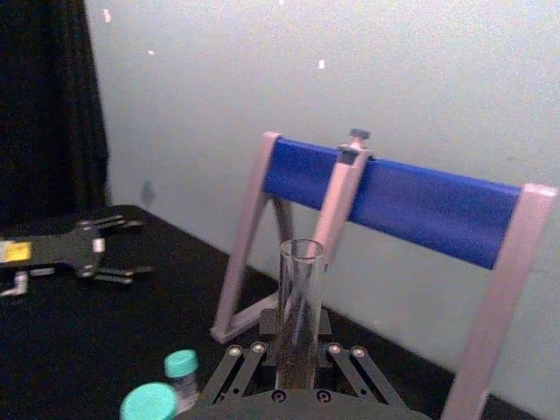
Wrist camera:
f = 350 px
### At which pixel can you see the test tube, and how far away, in cm?
(299, 297), 12.8 cm

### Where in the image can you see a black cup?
black cup not visible

